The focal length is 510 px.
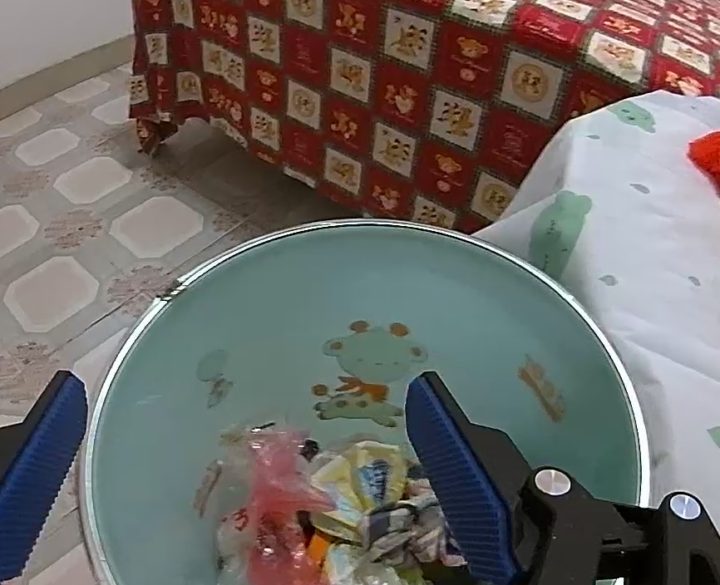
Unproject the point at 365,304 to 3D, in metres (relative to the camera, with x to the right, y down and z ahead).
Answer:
(0.003, 0.007, 0.284)

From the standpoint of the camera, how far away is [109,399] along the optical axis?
0.18 m

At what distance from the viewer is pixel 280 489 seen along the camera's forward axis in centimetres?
25.2

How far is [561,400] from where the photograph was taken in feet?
0.77

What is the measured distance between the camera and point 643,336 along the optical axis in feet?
0.68

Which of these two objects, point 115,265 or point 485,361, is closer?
point 485,361

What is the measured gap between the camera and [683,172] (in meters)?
0.32

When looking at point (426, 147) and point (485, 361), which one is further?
point (426, 147)

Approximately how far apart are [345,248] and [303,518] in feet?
0.56

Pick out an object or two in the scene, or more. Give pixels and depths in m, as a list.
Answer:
- bin [411,308]: 0.282 m

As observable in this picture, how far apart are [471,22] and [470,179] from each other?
9.47 inches

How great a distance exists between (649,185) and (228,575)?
0.35 m

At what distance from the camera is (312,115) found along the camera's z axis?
88.3 cm

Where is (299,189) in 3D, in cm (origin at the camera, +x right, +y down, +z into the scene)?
(-14.5, -25.2, 123.9)

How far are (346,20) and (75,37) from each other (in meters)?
1.41

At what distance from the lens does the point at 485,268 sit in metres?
0.24

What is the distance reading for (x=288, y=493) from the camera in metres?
0.26

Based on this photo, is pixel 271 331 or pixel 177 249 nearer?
pixel 271 331
